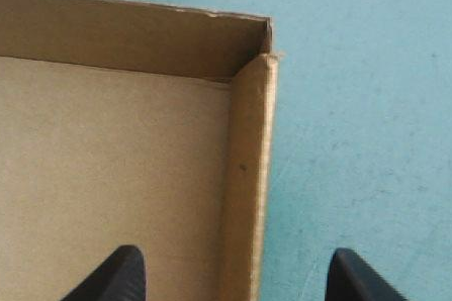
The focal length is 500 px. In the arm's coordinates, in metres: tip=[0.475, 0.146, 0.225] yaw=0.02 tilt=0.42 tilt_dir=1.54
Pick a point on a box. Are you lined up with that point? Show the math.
Box: pixel (82, 124)
Spot straight below the gripper: (226, 230)
Offset right in the picture ~ -0.074 m
Offset up in the picture ~ 0.051 m
Picture right, in the arm's axes = (cos(yaw), sin(yaw)) = (cos(0.02), sin(0.02)) = (1.000, 0.020)
Picture up, in the arm's axes = (-sin(yaw), cos(yaw)) = (-0.020, 1.000)
Move = offset right * picture right + offset up * picture up = -0.074 * (1.000, 0.020) + 0.051 * (-0.020, 1.000) = (-0.075, 0.050) m
New position = tip + move = (0.475, 0.146) + (-0.075, 0.050) = (0.400, 0.196) m
Length of the move = sqrt((-0.075)**2 + 0.050**2) = 0.090 m
Lined up (within 0.02 m)? 0.090 >= 0.02, so no
